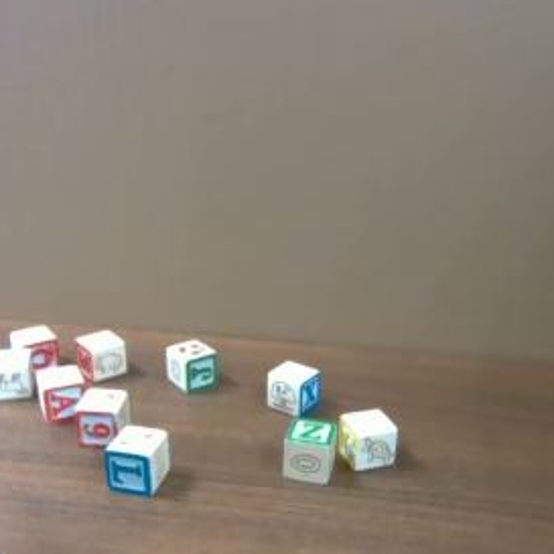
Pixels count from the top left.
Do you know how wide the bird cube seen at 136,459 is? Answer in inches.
1.6 in

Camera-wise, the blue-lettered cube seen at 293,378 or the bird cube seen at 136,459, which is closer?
the bird cube

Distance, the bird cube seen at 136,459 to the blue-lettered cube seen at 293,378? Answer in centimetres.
14.6 cm

